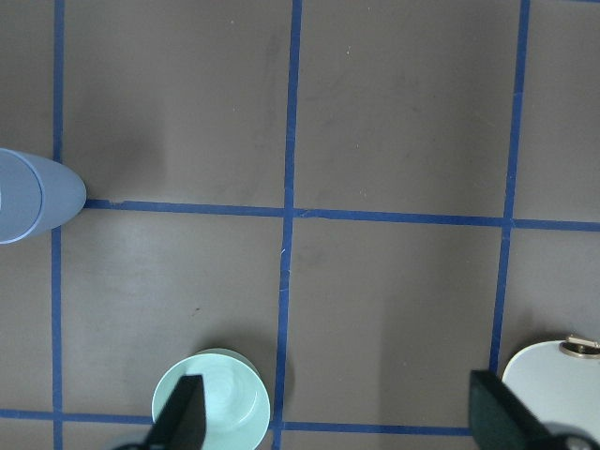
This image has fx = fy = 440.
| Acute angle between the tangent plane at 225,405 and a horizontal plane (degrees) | 4 |
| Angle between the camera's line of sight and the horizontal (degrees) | 85 |
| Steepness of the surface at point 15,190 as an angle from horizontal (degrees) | 85 |
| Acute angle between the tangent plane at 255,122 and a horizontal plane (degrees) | 0 |
